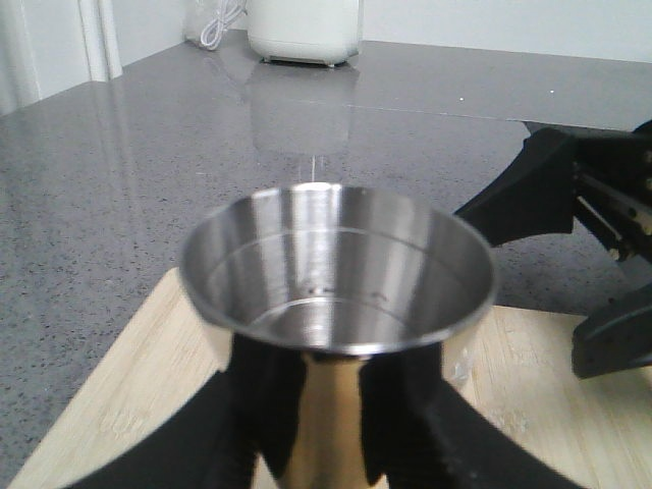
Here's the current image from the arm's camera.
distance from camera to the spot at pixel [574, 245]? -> 39.8 centimeters.
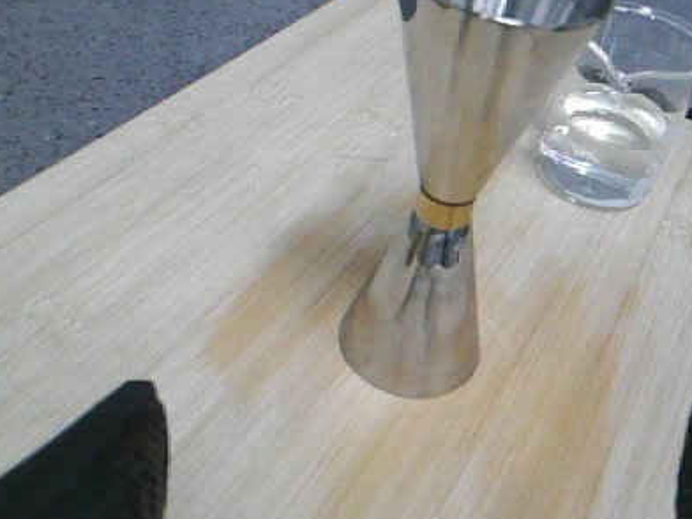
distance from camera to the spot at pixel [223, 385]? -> 23.2 centimeters.
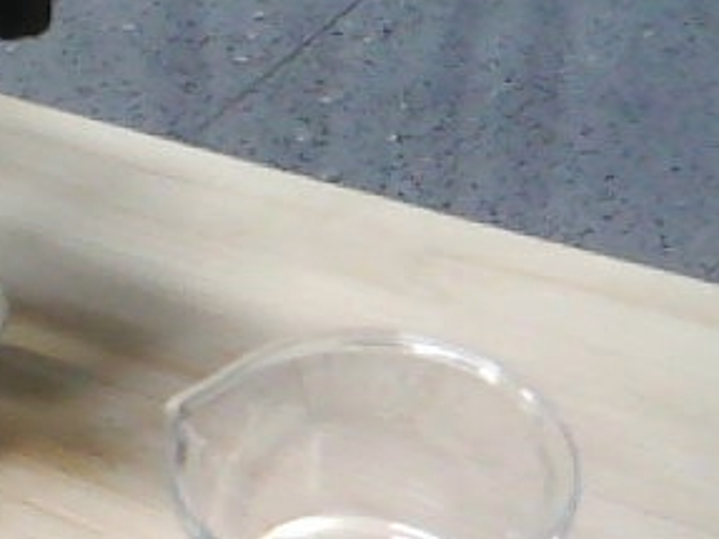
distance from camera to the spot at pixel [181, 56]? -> 40.6 centimeters.
